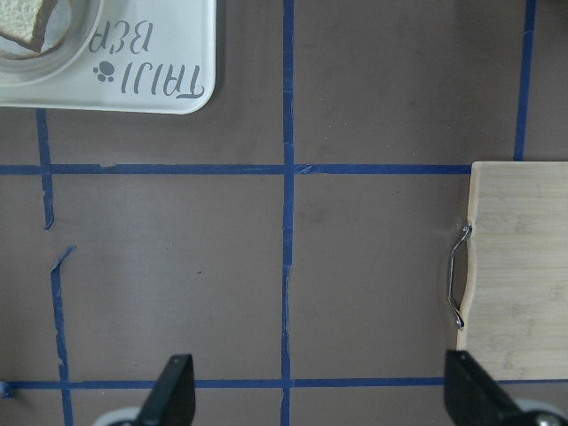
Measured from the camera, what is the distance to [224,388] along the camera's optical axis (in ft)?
1.505

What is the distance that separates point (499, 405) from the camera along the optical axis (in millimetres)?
110

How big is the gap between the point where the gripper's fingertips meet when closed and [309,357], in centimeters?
31.3

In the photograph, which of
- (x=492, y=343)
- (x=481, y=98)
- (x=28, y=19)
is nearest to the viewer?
(x=28, y=19)

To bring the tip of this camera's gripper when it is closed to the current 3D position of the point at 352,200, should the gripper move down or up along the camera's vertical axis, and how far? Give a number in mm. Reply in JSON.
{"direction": "up", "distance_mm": 71}

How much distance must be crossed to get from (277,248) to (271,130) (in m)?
0.123

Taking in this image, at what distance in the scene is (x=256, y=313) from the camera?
0.445 meters

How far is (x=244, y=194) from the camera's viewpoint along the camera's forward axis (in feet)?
1.387

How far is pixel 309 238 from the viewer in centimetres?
43.2

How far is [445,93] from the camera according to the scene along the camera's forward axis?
1.346ft

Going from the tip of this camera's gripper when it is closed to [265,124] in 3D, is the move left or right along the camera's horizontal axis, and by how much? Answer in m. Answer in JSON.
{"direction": "left", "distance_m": 0.034}

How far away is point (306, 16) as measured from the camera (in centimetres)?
39.5

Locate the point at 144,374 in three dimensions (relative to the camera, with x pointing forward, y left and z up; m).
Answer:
(0.453, 0.161, -0.182)

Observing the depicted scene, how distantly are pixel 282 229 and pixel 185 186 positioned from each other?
10.9 centimetres

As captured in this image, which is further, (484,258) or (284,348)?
(284,348)

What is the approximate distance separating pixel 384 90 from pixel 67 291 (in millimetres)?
389

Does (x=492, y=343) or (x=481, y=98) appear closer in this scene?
(x=481, y=98)

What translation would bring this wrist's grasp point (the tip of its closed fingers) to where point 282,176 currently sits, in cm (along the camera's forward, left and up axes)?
(26.1, 1.8, 9.5)

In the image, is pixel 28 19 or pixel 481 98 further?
pixel 481 98

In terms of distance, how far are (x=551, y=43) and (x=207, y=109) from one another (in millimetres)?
348

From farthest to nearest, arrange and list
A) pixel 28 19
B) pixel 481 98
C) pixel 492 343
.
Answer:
pixel 492 343 > pixel 481 98 > pixel 28 19

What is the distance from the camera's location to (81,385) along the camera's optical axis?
0.453 meters

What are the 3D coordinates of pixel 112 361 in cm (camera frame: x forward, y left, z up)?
(44.9, 19.4, -16.6)

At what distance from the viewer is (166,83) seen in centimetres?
40.2

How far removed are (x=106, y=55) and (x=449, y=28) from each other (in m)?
0.335

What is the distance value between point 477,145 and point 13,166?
471mm

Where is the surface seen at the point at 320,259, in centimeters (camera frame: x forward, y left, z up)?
(43.6, -3.3, -5.3)
